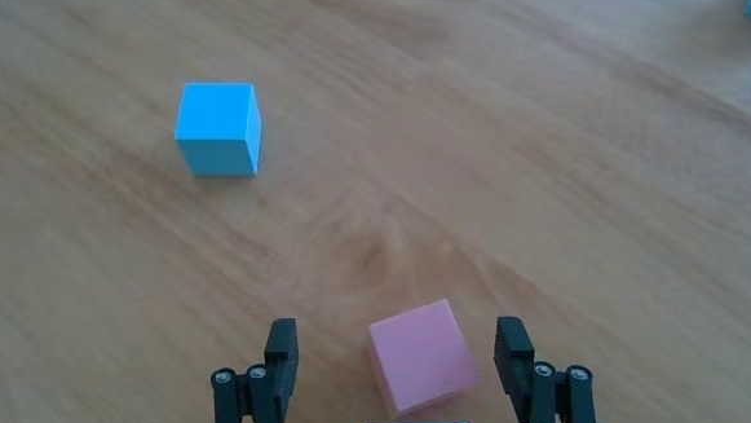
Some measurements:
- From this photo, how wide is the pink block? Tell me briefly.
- My estimate is 31 mm.
